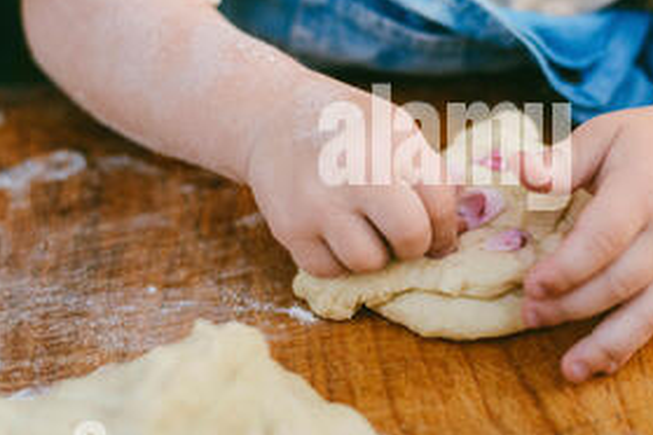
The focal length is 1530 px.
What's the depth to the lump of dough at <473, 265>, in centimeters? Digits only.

54

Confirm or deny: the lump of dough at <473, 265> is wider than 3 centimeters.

Yes

